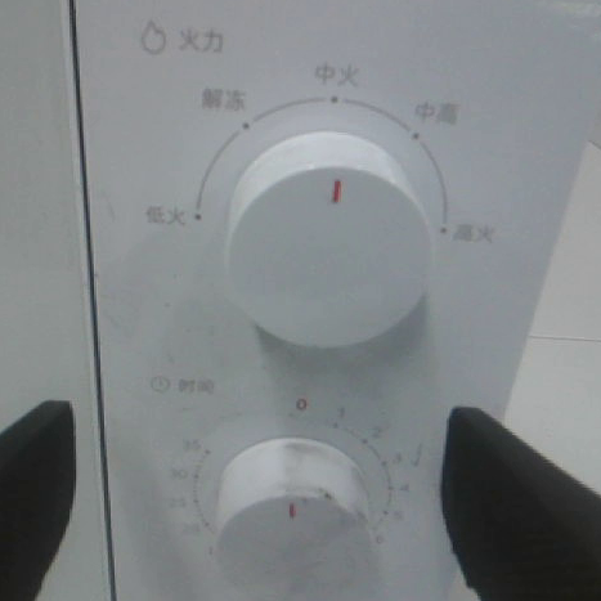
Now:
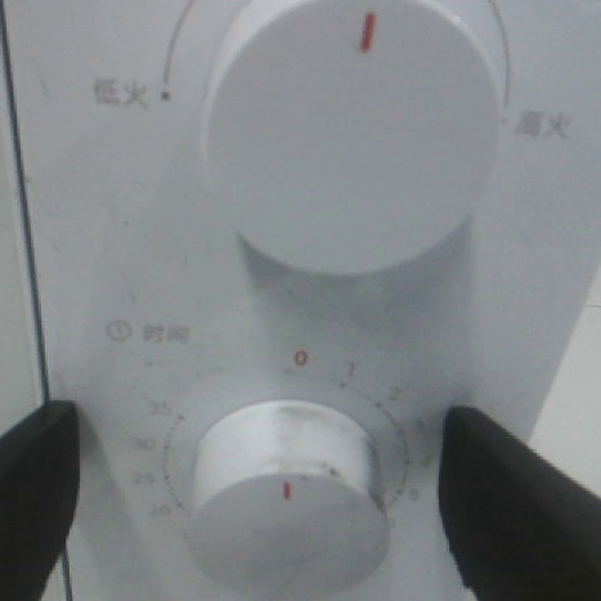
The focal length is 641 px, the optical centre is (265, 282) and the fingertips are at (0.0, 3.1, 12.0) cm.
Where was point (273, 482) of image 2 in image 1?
[281, 504]
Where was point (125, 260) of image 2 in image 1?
[166, 331]
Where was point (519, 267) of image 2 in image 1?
[467, 331]
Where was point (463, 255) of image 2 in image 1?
[424, 323]
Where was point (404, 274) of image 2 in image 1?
[379, 340]
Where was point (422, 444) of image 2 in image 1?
[402, 472]
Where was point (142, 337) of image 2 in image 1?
[178, 389]
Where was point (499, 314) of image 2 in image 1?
[456, 367]
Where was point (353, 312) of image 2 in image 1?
[341, 369]
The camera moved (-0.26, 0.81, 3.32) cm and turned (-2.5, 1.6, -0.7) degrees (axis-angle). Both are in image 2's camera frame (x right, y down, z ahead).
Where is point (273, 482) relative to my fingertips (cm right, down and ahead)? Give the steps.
Match in image 1: (281, 504)
Lens distortion: small
Without the rotation = (281, 504) rotated by (2.5, -1.6, 0.7) degrees = (260, 473)
Parallax in x = 260 - 273 = -13 px
Pixels from centre = 260 - 265 = -5 px
Depth = (focal length * move right - pixels from centre * move ahead) / parallax = (641 * (-0.26) - (-5) * 3.32) / (-13) = (-166.66 - (-16.6)) / (-13) = -150.06 / (-13) = 11.5 cm
Right of the camera = (x - centre x) * depth / focal length = (273 - 265) * 11.5 / 641 = 0.1 cm
Down from the camera = (y - centre y) * depth / focal length = (482 - 282) * 11.5 / 641 = 3.6 cm
From the fingertips = (right, down, depth) - fingertips = (0.1, 3.6, 11.5) - (0.0, 3.1, 12.0) = (0.1, 0.5, -0.5) cm
Would closing now pinch that exact spot? yes
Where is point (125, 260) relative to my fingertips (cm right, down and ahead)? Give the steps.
Match in image 1: (166, 331)
Lens distortion: small
Without the rotation = (166, 331) rotated by (2.5, -1.6, 0.7) degrees = (147, 302)
Parallax in y = 302 - 260 = 42 px
Pixels from centre = 302 - 282 = 20 px
Depth = (focal length * move down - pixels from centre * move ahead) / parallax = (641 * 0.81 - 20 * 3.32) / 42 = (519.21 - 66.4) / 42 = 452.81 / 42 = 10.8 cm
Right of the camera = (x - centre x) * depth / focal length = (125 - 265) * 10.8 / 641 = -2.4 cm
Down from the camera = (y - centre y) * depth / focal length = (260 - 282) * 10.8 / 641 = -0.4 cm
From the fingertips = (right, down, depth) - fingertips = (-2.4, -0.4, 10.8) - (0.0, 3.1, 12.0) = (-2.4, -3.5, -1.2) cm
Would closing now pinch that exact spot? no
